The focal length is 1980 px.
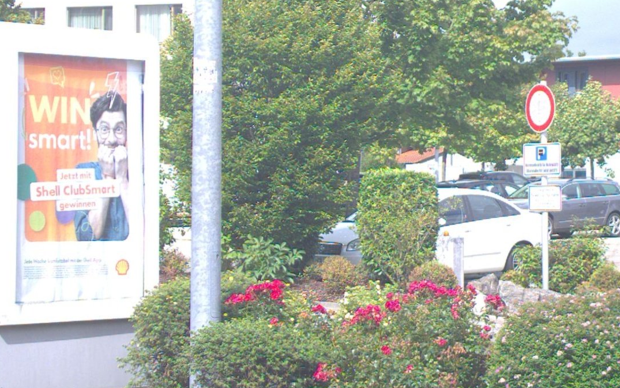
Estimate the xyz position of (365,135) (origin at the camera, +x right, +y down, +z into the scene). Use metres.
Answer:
(0.76, -0.79, 27.00)

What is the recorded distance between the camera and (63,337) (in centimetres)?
1339

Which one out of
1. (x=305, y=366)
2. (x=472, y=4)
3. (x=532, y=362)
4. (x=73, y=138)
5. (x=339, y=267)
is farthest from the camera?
(x=472, y=4)

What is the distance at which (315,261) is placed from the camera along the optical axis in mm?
27729

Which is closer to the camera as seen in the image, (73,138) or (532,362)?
(532,362)

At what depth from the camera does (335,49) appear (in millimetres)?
26457

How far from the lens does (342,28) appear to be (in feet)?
86.9

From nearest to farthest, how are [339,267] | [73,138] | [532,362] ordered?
[532,362]
[73,138]
[339,267]

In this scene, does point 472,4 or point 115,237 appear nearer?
point 115,237

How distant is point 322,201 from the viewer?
2678cm

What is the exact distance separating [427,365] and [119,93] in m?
3.78

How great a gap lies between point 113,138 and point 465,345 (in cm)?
376

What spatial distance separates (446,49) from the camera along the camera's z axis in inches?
1164

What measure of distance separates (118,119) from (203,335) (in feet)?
5.87

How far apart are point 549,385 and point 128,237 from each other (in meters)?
4.36

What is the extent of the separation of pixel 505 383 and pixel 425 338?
66 centimetres

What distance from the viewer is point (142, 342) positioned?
45.5 feet

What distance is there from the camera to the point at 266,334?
459 inches

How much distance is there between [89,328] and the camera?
13560mm

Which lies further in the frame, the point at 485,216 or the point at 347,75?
the point at 485,216

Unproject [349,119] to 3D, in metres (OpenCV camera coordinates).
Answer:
(0.53, -0.99, 26.50)

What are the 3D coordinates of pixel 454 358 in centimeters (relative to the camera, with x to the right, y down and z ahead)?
(79, 89, 1080)

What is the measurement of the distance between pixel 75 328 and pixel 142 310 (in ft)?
1.89
